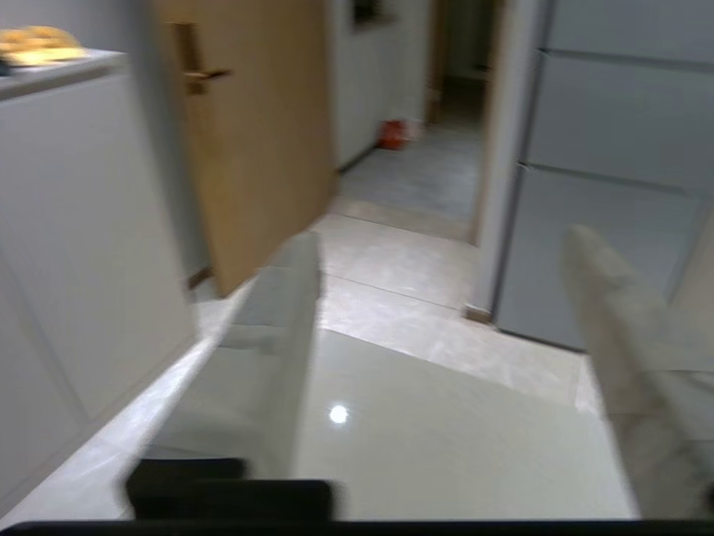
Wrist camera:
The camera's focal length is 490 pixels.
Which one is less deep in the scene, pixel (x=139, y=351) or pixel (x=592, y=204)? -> pixel (x=592, y=204)
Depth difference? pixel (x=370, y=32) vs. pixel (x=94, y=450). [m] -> around 1.66 m
